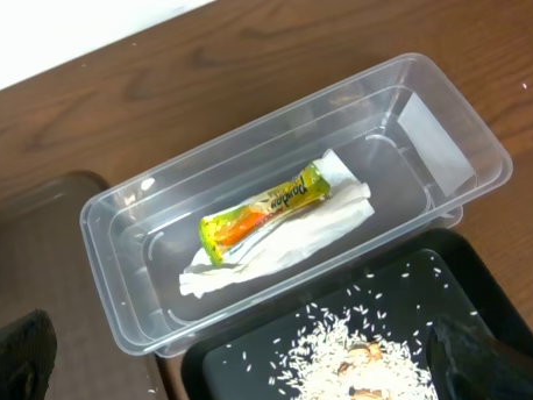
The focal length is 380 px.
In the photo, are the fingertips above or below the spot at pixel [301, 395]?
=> above
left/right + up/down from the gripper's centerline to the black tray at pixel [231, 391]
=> left 0.6 cm, then down 22.1 cm
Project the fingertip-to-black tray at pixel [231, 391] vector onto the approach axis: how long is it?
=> ~16.9 cm
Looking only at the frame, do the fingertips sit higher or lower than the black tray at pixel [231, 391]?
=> higher
